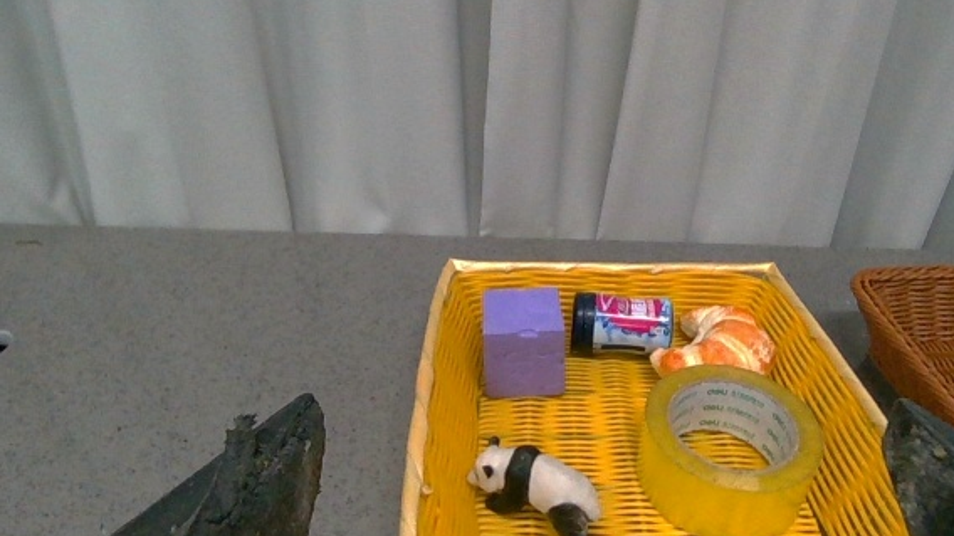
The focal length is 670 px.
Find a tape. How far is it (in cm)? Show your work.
Location: (733, 506)
Endpoints: (643, 427), (811, 483)
Size in pixels = √((811 − 643)² + (483 − 427)²) = 177 px
Real size ≈ 10.0 cm
Depth = focal length × real size ÷ size in pixels = 670 × 10.0 ÷ 177 = 37.9 cm
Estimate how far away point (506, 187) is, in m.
0.678
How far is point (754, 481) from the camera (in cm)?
38.0
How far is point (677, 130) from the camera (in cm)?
65.0
